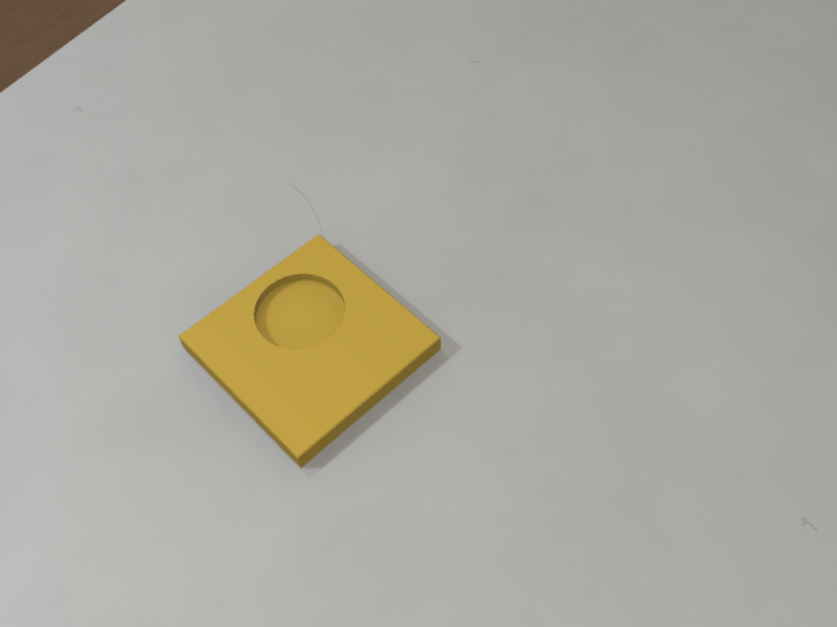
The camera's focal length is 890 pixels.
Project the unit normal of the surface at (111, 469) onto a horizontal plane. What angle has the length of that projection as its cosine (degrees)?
about 90°
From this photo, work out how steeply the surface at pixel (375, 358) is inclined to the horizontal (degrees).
about 0°
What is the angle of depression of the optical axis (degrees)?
about 56°
